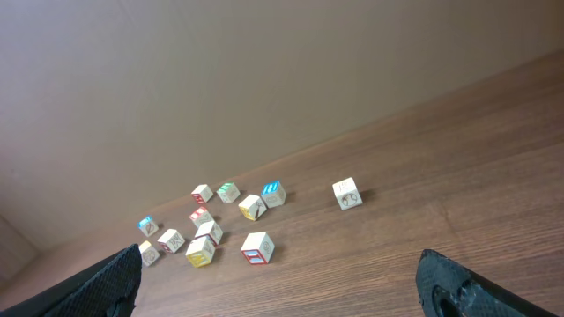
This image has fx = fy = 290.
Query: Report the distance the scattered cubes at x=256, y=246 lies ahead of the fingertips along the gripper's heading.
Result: 8.4 in
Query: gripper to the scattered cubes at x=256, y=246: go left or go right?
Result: left
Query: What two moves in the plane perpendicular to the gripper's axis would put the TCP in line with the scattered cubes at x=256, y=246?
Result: left: 1.2 in and down: 7.3 in
